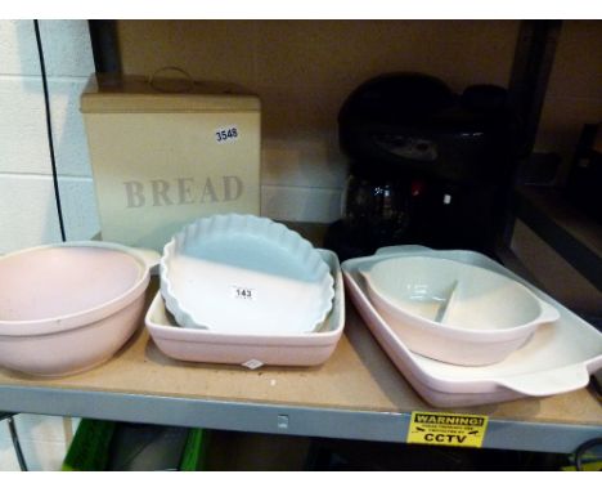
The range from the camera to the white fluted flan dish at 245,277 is 102.2cm.
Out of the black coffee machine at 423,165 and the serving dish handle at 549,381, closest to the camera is the serving dish handle.
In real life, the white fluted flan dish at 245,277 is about 26.9cm long.
